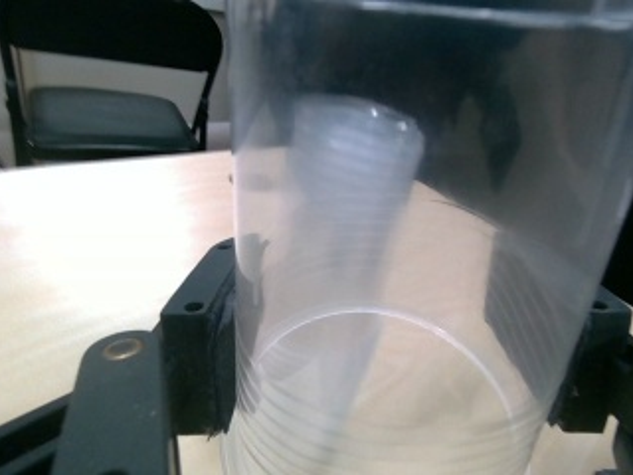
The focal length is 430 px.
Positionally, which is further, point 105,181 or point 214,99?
point 214,99

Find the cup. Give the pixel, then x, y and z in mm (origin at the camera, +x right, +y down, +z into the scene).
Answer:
(430, 246), at (16, 1, 60)

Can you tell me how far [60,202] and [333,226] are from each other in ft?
1.314

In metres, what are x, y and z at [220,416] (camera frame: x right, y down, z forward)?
(-0.018, 0.033, 0.079)

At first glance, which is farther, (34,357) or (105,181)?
(105,181)

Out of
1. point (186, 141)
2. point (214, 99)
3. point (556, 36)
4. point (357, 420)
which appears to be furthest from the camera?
point (214, 99)

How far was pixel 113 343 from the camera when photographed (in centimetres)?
7.0

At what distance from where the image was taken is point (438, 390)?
68mm

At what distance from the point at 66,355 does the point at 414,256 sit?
0.878 feet

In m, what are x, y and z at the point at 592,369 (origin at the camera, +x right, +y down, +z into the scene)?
(0.049, 0.023, 0.074)

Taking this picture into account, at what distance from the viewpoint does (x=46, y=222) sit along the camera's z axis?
0.362 meters

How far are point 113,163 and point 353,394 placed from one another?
47.0 cm

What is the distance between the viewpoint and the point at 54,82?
50.98 inches

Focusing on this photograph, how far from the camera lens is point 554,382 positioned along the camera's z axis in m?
0.072

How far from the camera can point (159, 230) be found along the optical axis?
0.386m

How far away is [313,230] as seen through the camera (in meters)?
0.063

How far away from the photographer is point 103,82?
137.5cm

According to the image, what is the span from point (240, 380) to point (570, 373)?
2.34 inches
